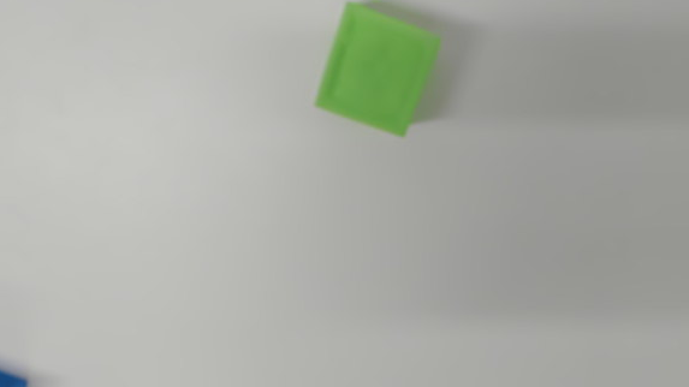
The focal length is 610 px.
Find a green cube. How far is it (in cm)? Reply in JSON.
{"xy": [381, 58], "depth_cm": 32.9}
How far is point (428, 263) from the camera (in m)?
0.42
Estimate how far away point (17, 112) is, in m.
0.38
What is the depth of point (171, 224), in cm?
40.6
